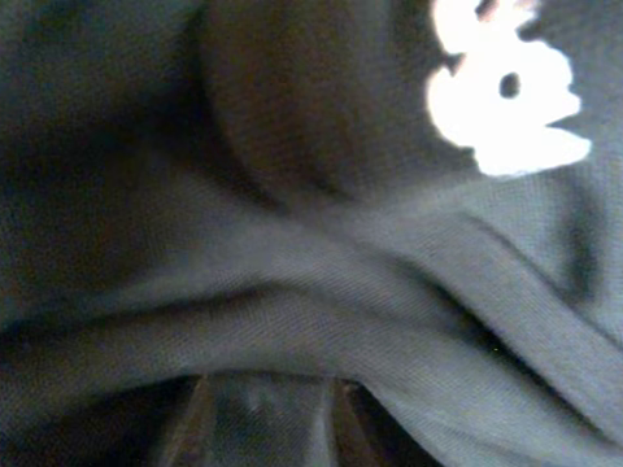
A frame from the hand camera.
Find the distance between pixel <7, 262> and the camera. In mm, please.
Looks like 83 mm.

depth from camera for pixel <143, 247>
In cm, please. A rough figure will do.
Its depth is about 9 cm.

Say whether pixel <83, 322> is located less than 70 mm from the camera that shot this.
no

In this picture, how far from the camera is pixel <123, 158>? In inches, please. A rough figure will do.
Close to 4 in.

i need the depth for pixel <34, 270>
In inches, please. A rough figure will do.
Roughly 3 in.

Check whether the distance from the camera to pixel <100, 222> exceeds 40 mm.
yes

